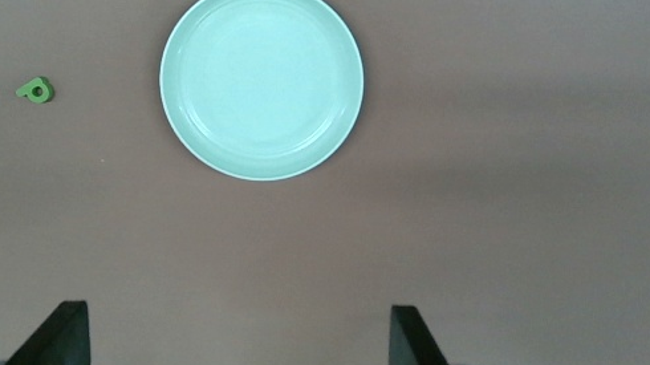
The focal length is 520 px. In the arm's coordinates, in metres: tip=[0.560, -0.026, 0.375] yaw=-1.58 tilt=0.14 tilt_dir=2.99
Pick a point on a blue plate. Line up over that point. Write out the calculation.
Blue plate: pixel (261, 71)
Where the gripper would land: (271, 95)
Error right in the image ≈ -0.009 m
Error up in the image ≈ 0.025 m
Image right, in the arm's axes = (cos(yaw), sin(yaw)) = (cos(-1.58), sin(-1.58)) = (-0.009, -1.000)
Image up, in the arm's axes = (-sin(yaw), cos(yaw)) = (1.000, -0.009)
Move = error right * image right + error up * image up = -0.009 * (-0.009, -1.000) + 0.025 * (1.000, -0.009) = (0.025, 0.009) m
Target = tip + move = (0.560, -0.026) + (0.025, 0.009) = (0.585, -0.017) m
Distance to move = sqrt(0.025^2 + 0.009^2) = 0.027 m
Already lined up (within 0.02 m)? 0.027 >= 0.02, so no
